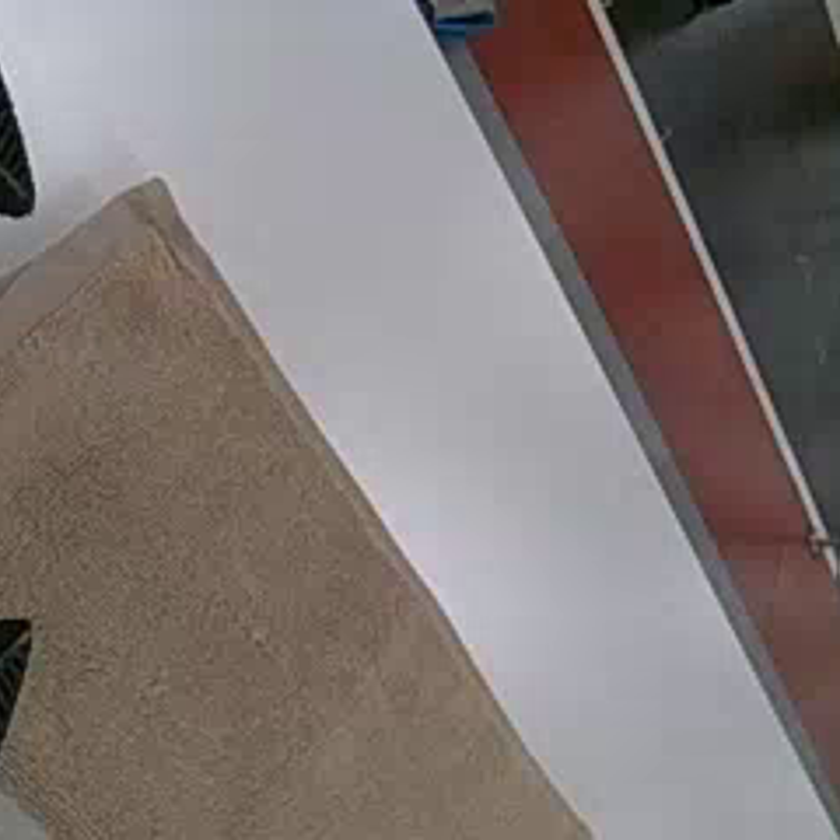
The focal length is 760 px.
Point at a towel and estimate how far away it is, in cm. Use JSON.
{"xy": [57, 467], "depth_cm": 24.7}
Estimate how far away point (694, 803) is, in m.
0.503
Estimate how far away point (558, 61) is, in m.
2.320
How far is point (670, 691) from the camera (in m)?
0.502
